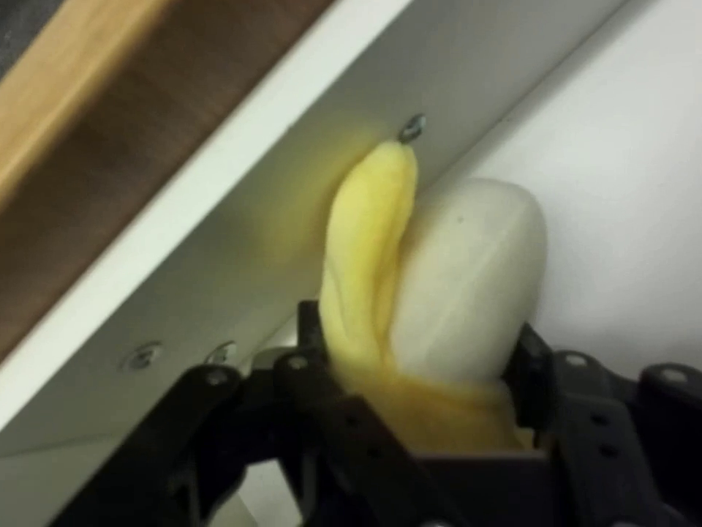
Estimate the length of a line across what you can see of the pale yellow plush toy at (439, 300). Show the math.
True span ≈ 5.4 cm
Opposite edges: (322, 286), (527, 311)
Span in the image = √((527 - 322)² + (311 - 286)²) = 207 px
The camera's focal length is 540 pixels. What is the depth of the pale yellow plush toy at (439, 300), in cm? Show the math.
Distance = focal length × true span / span in the image = 540 × 5.4 / 207 = 14.1 cm
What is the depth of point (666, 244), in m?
0.16
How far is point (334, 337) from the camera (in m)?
0.14
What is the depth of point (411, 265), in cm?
13.9
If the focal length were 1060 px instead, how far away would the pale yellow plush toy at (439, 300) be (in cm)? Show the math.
Distance = focal length × true span / span in the image = 1060 × 5.4 / 207 = 27.7 cm
